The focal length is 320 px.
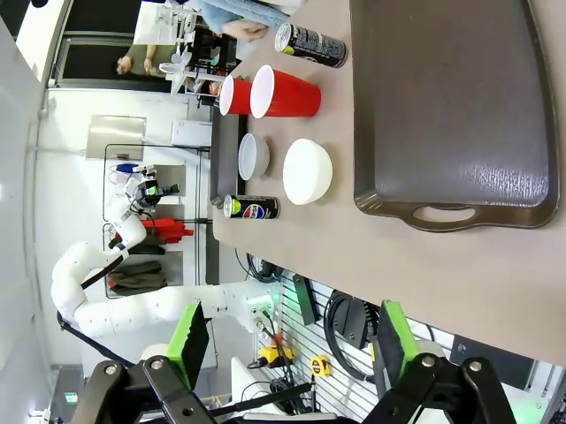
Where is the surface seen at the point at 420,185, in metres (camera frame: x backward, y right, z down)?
(-0.375, 0.165, -0.042)

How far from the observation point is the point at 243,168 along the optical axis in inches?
30.42

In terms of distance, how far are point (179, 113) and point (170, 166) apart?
2.339 ft

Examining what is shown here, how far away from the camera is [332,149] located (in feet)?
1.759

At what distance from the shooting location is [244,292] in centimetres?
102.1

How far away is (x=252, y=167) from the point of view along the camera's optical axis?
28.51 inches

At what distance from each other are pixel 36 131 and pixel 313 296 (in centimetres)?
394.0

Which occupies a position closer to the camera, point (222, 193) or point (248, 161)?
point (248, 161)

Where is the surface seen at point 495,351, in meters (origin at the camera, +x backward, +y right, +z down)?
(-0.379, 0.310, 0.197)

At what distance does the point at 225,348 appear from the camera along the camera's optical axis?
439.4 cm

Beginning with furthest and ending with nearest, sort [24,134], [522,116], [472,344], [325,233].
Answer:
[24,134] > [325,233] > [472,344] > [522,116]

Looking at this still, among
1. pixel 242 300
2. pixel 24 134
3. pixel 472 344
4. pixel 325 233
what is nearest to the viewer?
pixel 472 344

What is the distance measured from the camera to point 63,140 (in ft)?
10.439

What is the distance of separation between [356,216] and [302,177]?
4.87 inches

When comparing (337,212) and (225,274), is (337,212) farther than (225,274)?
No

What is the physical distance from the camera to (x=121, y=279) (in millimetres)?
3845

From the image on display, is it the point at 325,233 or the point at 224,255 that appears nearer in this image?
the point at 325,233

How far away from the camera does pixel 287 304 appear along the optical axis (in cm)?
96.7

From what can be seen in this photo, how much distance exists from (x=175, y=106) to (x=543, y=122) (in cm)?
424.8

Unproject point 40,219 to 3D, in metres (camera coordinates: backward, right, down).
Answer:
(-3.122, -3.039, 0.006)

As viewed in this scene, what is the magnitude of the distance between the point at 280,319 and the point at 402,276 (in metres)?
0.675

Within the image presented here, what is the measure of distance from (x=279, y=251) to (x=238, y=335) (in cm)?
384.6

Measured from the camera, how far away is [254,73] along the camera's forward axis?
842 millimetres
